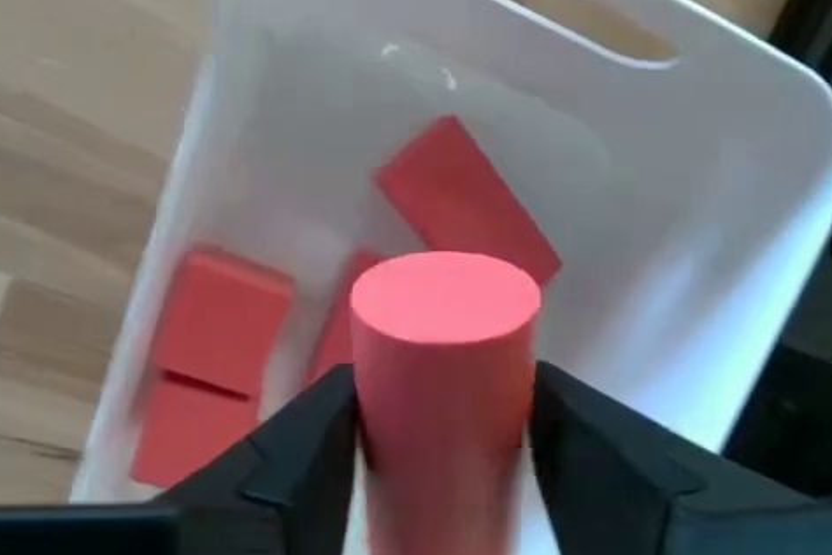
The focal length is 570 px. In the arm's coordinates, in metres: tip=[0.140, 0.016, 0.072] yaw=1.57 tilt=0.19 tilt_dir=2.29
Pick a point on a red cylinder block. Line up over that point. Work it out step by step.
Red cylinder block: at (444, 374)
Going straight down, the gripper lands at: (448, 386)
Offset right in the picture ≈ -0.007 m
Offset up in the picture ≈ 0.013 m
Picture right, in the arm's axes = (cos(yaw), sin(yaw)) = (cos(1.57), sin(1.57)) = (0.001, 1.000)
Picture up, in the arm's axes = (-sin(yaw), cos(yaw)) = (-1.000, 0.001)
Move = offset right × picture right + offset up × picture up = -0.007 × (0.001, 1.000) + 0.013 × (-1.000, 0.001) = (-0.013, -0.007) m
New position = tip + move = (0.140, 0.016) + (-0.013, -0.007) = (0.127, 0.009) m
Length of the move = √((-0.013)² + (-0.007)²) = 0.015 m
Lined up to begin with (within 0.02 m)? 0.015 < 0.02, so yes
